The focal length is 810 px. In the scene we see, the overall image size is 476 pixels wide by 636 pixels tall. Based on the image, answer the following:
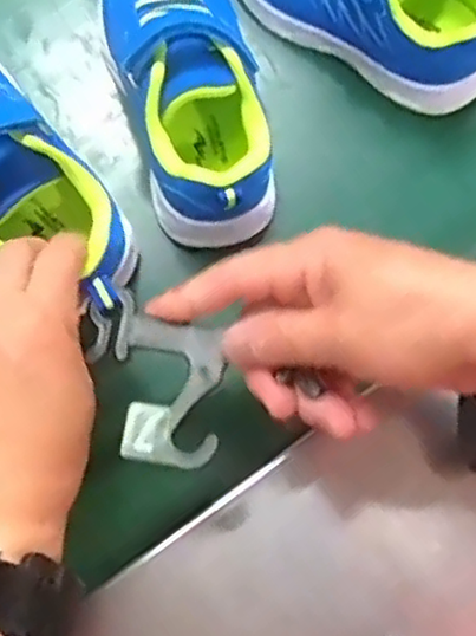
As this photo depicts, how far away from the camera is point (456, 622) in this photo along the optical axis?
0.391 meters

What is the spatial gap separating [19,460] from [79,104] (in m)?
0.220

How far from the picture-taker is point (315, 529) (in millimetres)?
407

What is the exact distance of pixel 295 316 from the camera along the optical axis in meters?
0.318

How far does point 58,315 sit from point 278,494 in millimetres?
169

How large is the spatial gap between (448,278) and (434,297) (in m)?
0.012

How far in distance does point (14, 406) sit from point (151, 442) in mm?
64

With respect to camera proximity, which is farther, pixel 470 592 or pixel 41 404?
pixel 470 592

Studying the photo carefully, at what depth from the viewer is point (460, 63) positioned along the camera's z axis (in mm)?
402

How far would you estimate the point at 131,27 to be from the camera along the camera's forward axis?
1.279 feet

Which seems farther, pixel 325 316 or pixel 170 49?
pixel 170 49

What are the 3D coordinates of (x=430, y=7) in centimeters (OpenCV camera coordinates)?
(10.1, -16.3, 43.1)

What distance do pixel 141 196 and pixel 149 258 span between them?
33mm

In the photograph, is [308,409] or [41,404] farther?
[308,409]

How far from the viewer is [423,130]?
44.7 centimetres

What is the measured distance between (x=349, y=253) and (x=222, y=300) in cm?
5.4

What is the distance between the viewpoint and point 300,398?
332mm

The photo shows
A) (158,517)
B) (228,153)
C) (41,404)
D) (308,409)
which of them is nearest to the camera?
(41,404)

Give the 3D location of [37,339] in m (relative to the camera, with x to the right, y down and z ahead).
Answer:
(-0.072, 0.008, 0.287)

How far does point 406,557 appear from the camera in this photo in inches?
15.78

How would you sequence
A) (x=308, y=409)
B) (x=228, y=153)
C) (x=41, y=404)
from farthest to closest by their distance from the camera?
(x=228, y=153) > (x=308, y=409) > (x=41, y=404)

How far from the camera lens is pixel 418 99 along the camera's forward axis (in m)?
0.429

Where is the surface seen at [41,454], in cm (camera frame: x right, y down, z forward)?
(-7.0, 4.8, 28.6)
